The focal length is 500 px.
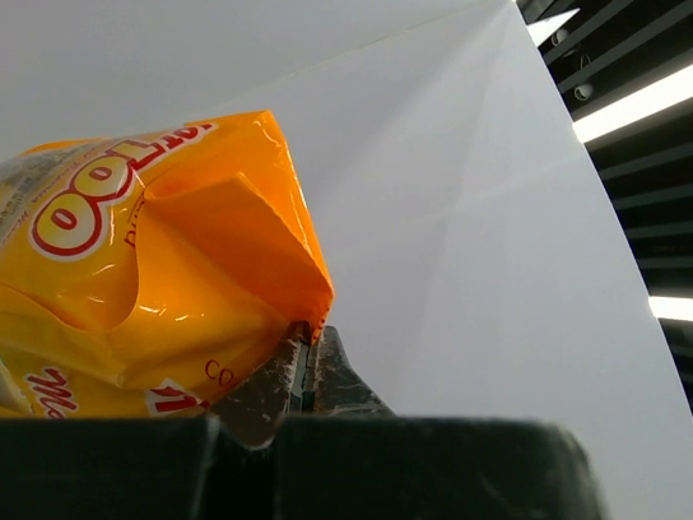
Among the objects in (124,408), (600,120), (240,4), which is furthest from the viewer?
(600,120)

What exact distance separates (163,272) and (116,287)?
0.01 metres

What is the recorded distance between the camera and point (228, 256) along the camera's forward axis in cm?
12.0

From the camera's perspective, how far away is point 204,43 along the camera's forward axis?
1.711ft

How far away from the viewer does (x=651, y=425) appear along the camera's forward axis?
0.69 metres

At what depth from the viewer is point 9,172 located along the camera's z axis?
0.422 ft

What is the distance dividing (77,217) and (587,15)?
2.39 meters

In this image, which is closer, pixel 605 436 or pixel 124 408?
pixel 124 408

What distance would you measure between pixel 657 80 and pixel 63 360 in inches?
87.74

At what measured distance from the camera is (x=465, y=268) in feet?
2.19

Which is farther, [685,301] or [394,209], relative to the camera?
[685,301]

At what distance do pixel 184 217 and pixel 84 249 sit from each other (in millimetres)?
22

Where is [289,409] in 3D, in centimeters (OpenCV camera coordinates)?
(-1.0, 2.6, 8.4)

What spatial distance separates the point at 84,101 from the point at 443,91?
0.44 metres

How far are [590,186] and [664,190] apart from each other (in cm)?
172.7

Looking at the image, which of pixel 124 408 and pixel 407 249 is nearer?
pixel 124 408

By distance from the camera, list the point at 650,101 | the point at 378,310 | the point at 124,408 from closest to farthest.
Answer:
the point at 124,408 → the point at 378,310 → the point at 650,101

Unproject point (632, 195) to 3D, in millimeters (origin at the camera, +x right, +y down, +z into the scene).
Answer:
(1278, -286, 2265)

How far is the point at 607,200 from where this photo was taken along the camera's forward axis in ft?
2.29

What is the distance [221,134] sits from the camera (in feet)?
0.41

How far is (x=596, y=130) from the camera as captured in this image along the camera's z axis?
7.213 ft

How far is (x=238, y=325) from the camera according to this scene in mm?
120

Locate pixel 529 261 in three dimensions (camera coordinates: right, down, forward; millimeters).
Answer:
(246, 3, 679)
